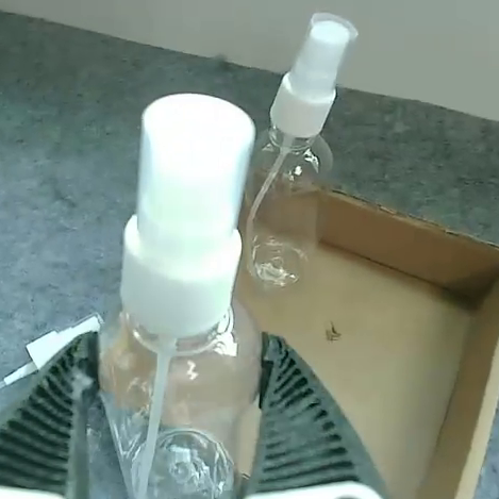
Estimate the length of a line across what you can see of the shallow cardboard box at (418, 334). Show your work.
Physical size ≈ 13.6 cm
Edges: (328, 210), (489, 431)
Apparent size = √((489 − 328)² + (431 − 210)²) = 273 px
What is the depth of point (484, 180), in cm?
31.9
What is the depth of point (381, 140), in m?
0.347
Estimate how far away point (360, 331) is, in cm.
26.0
